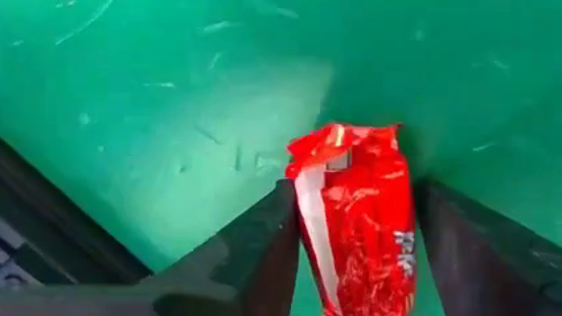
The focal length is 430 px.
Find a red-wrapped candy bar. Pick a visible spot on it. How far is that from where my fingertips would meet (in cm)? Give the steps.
Where the fingertips would meet: at (363, 198), depth ≈ 11.0 cm
Red-wrapped candy bar: at (348, 169), depth ≈ 9.6 cm
Ahead = object depth - fingertip depth = 9.6 - 11.0 = -1.4 cm
Right of the fingertips ≈ -0.5 cm
Down from the fingertips ≈ -0.9 cm
Distance = √(ahead² + right² + down²) = √((-1.4)² + (-0.5)² + (-0.9)²) = 1.7 cm
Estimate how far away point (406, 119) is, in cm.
10.3
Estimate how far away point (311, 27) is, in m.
0.098
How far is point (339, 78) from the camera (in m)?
0.103
